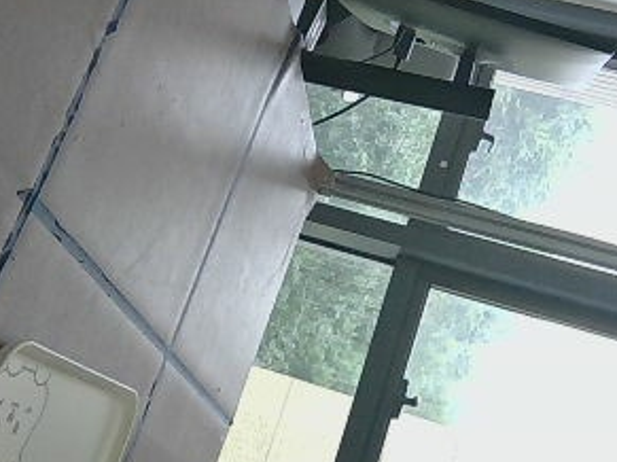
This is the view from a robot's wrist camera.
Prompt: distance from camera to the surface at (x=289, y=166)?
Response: It's about 50.6 inches away.

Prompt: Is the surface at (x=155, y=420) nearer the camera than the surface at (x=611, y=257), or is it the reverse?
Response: Pretty sure it's the surface at (x=155, y=420).

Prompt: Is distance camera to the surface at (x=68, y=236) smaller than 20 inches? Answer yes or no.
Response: no

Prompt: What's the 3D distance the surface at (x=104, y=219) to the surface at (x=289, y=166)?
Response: roughly 21.7 inches

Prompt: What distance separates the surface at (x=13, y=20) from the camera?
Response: Looks like 21.8 inches.

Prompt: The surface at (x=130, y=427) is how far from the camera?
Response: 35.8 inches or so.

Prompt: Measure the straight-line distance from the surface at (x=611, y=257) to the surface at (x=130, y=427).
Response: Best guess: 32.7 inches.

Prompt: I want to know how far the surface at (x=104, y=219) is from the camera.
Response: 29.8 inches or so.

